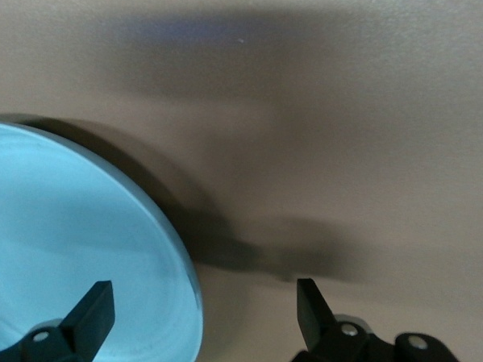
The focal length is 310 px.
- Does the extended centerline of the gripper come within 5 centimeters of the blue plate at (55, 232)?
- nope
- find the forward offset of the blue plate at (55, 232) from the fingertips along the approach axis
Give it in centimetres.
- 3.0 centimeters
